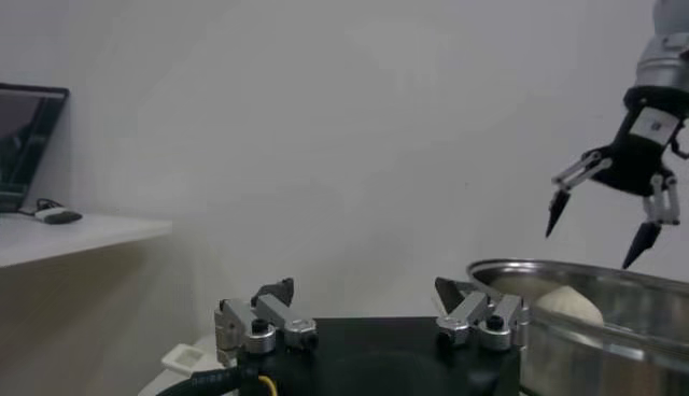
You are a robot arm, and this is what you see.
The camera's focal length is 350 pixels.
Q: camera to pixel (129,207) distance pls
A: About 66.9 cm
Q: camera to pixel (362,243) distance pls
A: About 65.3 cm
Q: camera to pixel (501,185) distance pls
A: About 63.1 cm
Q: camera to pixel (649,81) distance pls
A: About 38.0 cm
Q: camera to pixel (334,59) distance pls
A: About 63.3 cm
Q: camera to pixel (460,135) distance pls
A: About 62.9 cm
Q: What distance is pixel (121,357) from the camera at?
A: About 69.4 cm
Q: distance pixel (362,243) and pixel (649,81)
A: About 45.6 cm
